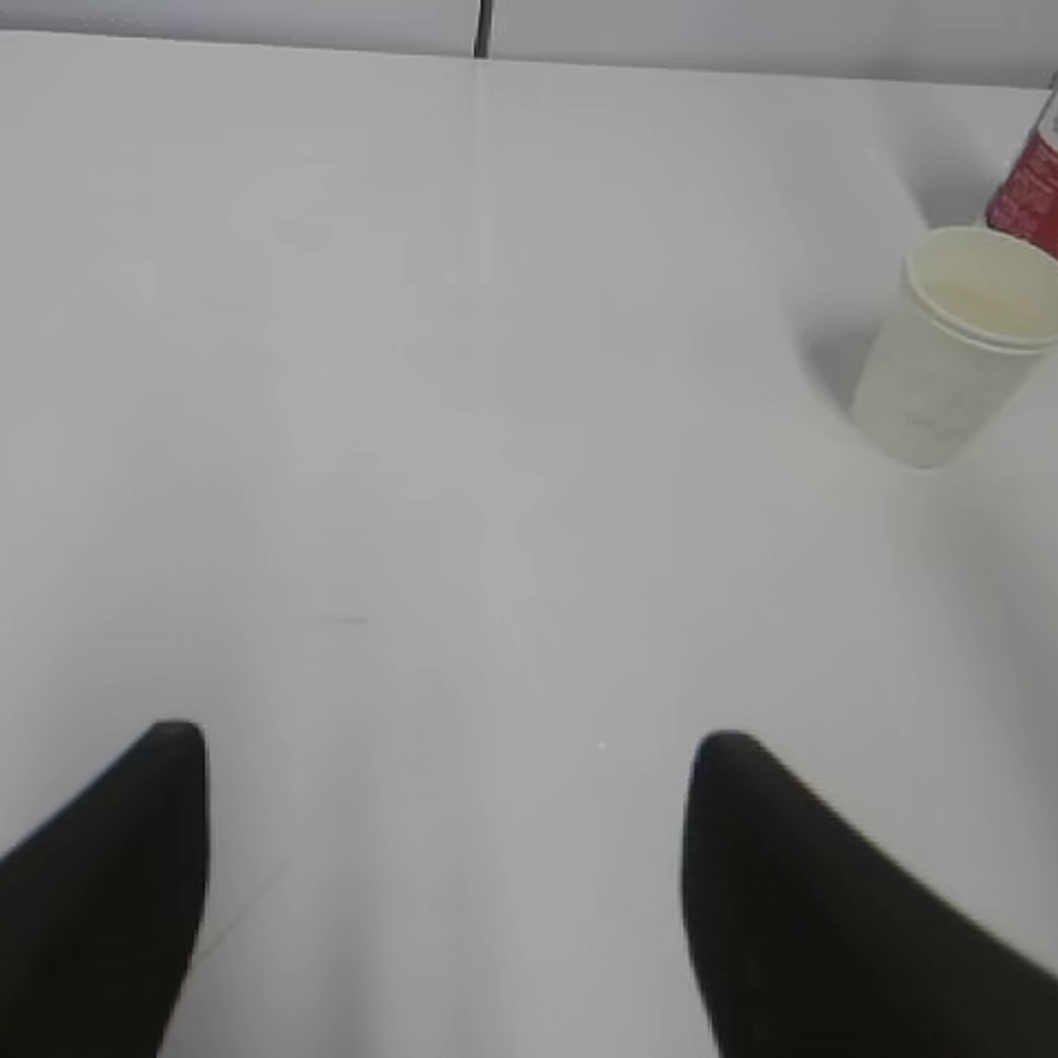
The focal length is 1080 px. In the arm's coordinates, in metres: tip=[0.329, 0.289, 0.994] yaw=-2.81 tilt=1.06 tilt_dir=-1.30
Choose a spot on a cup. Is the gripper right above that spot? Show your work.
Cup: pixel (990, 303)
Going straight down, the gripper lands: below the image
Error right in the image ≈ 0.233 m
Error up in the image ≈ 0.283 m
Image right, in the arm's axes = (cos(yaw), sin(yaw)) = (cos(-2.81), sin(-2.81)) = (-0.946, -0.326)
Image up, in the arm's axes = (-sin(yaw), cos(yaw)) = (0.326, -0.946)
Move = error right × image right + error up × image up = 0.233 × (-0.946, -0.326) + 0.283 × (0.326, -0.946) = (-0.128, -0.344) m
Target = tip + move = (0.329, 0.289) + (-0.128, -0.344) = (0.201, -0.055) m
Distance to move = √((-0.128)² + (-0.344)²) = 0.367 m
Lined up (within 0.02 m)? 0.367 ≥ 0.02, so no
